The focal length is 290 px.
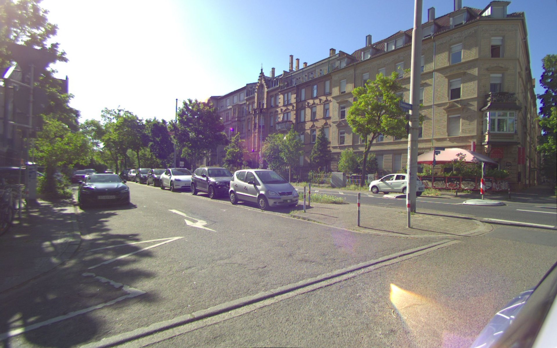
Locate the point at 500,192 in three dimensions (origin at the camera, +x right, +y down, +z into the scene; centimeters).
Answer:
(1715, 159, 2186)

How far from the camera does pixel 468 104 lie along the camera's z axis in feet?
92.4

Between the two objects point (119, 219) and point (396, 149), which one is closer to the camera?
point (119, 219)

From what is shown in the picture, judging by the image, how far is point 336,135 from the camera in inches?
1646

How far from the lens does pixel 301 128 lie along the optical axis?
48.2 m

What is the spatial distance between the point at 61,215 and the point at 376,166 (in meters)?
31.6

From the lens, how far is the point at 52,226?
7.73 m

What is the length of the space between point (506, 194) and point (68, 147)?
92.4 ft

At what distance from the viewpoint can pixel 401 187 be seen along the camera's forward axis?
19613 millimetres

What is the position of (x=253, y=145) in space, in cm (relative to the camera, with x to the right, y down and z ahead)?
(-424, -490, 5759)

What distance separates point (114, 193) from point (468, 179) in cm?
2475

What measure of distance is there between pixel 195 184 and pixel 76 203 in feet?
19.9

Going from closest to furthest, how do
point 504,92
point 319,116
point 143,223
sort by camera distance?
point 143,223
point 504,92
point 319,116

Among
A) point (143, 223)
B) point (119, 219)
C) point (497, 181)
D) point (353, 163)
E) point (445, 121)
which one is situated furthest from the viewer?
point (353, 163)

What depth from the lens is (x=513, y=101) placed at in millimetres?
26327

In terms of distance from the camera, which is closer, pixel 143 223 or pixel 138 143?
pixel 143 223

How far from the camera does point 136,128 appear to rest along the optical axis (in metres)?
44.8

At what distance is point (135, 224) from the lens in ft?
26.7

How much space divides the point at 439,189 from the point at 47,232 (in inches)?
901

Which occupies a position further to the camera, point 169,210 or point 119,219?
point 169,210

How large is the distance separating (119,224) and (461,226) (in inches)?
367

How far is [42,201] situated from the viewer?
12.7 m

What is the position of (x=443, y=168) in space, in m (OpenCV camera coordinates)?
(17.50, -0.20, 29.89)
